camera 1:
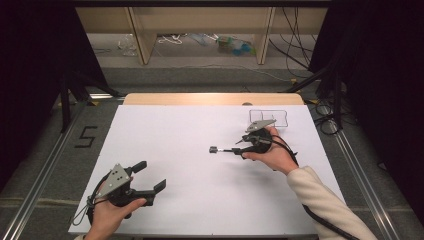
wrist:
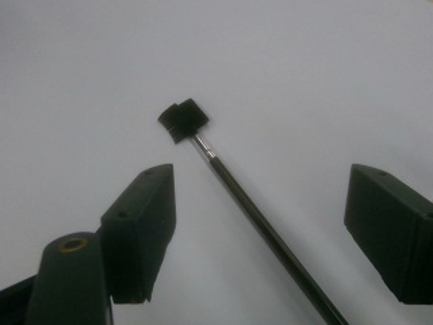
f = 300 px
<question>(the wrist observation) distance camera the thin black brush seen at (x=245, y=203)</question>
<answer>About 0.147 metres.</answer>
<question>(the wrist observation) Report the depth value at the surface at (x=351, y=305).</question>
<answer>About 0.119 metres.</answer>
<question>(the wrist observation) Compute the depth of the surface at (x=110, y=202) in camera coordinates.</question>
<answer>About 0.156 metres.</answer>
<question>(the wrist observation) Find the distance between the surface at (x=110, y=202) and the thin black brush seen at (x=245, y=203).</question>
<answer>About 0.070 metres.</answer>
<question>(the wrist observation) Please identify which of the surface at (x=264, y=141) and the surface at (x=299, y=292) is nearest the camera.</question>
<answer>The surface at (x=299, y=292).</answer>
